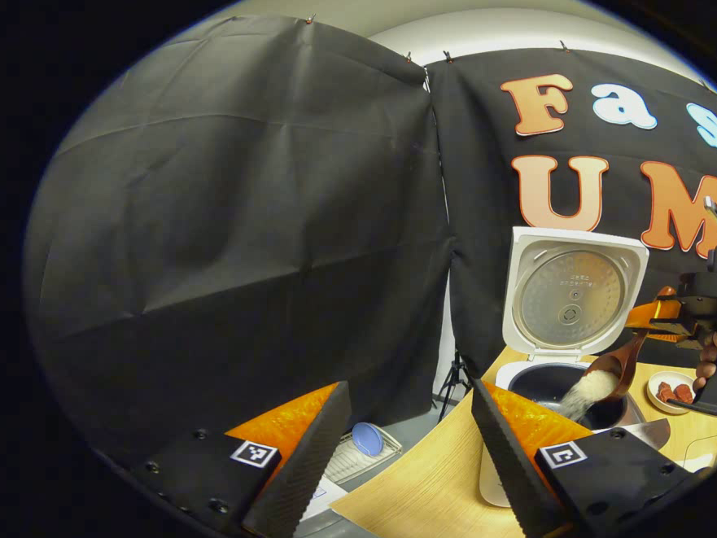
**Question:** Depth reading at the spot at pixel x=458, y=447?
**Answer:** 346 millimeters

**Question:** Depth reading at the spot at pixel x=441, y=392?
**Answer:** 1291 millimeters

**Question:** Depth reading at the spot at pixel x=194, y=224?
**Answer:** 428 millimeters

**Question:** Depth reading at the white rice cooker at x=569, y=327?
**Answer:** 337 millimeters

